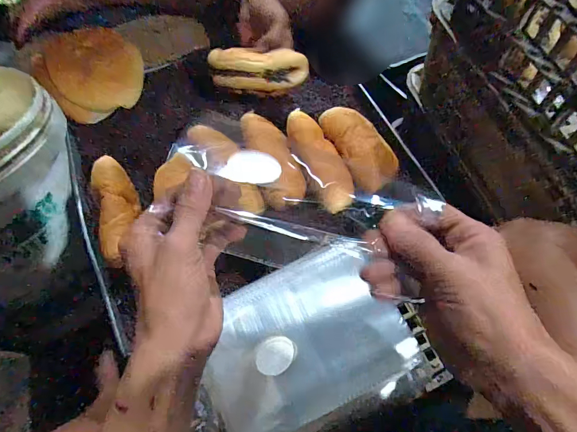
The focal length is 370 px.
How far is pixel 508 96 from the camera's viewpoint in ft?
1.394

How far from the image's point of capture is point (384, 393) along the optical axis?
0.374 metres

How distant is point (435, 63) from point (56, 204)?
57.2cm

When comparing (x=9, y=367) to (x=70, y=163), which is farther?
(x=70, y=163)

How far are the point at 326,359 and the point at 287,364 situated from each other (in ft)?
0.135

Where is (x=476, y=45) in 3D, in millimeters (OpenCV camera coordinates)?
(231, -209, 449)

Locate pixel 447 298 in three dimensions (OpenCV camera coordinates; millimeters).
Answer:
(98, 51, 228)

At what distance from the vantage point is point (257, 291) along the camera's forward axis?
42.1cm

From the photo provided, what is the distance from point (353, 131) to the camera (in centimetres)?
51.0

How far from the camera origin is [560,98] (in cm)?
36.8

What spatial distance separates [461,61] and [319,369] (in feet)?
1.385

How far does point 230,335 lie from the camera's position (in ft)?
1.300

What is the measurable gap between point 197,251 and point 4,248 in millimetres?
350

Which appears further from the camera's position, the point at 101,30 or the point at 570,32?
the point at 101,30

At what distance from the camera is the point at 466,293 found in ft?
0.712

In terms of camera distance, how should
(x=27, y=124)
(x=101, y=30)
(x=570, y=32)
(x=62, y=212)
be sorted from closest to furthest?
(x=570, y=32)
(x=27, y=124)
(x=62, y=212)
(x=101, y=30)

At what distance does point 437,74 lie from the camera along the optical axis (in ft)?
1.742

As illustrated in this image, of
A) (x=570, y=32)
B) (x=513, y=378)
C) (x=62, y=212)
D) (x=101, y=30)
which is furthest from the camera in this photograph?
(x=101, y=30)

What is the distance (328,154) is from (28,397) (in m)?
0.518

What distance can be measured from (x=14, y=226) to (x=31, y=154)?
9.1cm

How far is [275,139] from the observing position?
0.503 m

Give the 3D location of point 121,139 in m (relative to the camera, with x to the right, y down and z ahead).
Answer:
(-0.276, -0.126, 0.605)

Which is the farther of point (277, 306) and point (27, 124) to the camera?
point (27, 124)
